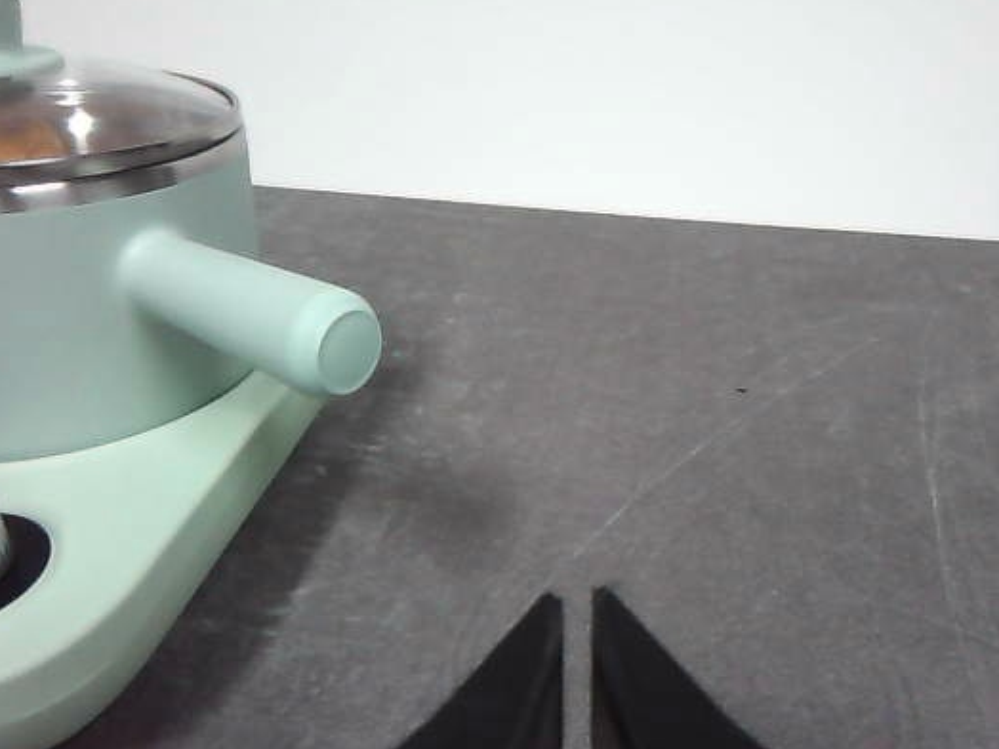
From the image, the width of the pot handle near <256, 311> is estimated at 2.8 cm.
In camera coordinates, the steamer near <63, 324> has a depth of 26.2 cm.
